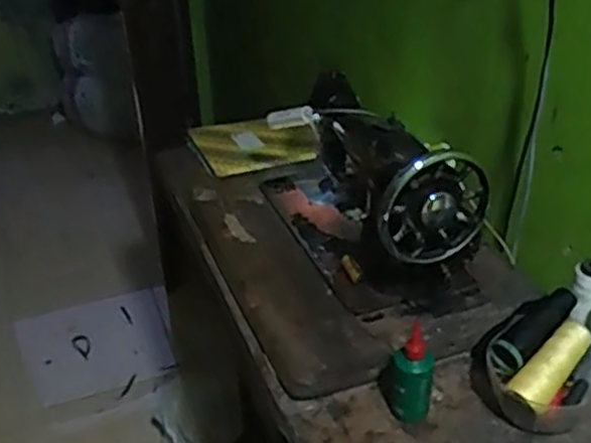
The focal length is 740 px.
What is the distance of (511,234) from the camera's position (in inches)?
40.07

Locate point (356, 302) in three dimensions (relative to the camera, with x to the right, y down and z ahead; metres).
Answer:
(0.075, 0.100, 0.912)

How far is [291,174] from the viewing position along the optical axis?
3.939 feet

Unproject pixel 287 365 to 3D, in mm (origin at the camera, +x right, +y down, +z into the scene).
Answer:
(-9, 161, 829)

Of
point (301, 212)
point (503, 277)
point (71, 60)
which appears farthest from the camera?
point (71, 60)

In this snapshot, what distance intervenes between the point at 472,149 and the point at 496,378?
46.2 cm

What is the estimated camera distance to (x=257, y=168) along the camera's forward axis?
4.052 feet

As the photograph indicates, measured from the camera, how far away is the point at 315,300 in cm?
91.4

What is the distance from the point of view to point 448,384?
824 millimetres

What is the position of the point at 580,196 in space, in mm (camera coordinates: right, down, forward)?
(346, -30, 896)

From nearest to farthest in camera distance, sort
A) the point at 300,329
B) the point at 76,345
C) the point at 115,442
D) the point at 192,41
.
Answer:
the point at 300,329
the point at 115,442
the point at 76,345
the point at 192,41

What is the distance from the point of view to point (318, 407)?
0.800m

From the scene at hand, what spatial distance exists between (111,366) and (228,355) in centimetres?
37.3

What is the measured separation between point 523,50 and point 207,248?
0.503m

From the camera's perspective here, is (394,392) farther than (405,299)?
No

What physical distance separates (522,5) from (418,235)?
0.339 meters

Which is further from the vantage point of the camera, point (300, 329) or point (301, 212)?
point (301, 212)

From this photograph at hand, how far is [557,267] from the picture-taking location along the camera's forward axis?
961 millimetres

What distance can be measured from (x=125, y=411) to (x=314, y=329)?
1129 mm

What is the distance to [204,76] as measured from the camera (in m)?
2.430

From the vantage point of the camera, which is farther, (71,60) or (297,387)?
(71,60)

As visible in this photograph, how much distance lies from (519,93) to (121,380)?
1.315 meters

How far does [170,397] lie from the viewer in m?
1.768
